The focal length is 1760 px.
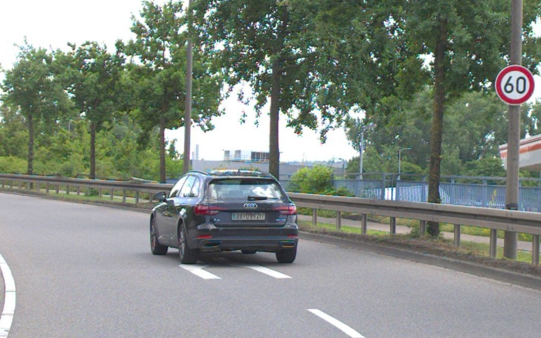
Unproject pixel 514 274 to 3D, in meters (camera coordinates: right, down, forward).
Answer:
(3.27, 1.41, 23.53)

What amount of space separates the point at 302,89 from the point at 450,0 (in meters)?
17.0

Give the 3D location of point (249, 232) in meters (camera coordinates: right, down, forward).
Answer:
(-0.30, 0.91, 25.50)

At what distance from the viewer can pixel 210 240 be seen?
26026mm

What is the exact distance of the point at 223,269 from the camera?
1023 inches

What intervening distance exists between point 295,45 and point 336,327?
26914 mm

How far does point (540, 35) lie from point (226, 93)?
24.0 metres

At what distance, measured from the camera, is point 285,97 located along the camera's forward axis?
43770mm

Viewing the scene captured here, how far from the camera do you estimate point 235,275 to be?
24857 mm

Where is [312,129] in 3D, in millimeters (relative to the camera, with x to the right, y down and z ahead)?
(1118, -1057, 46844)

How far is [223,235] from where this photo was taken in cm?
2553

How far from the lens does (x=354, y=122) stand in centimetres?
4050

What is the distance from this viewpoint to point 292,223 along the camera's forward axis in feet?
84.1

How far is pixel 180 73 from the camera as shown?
179ft

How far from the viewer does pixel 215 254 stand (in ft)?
85.2
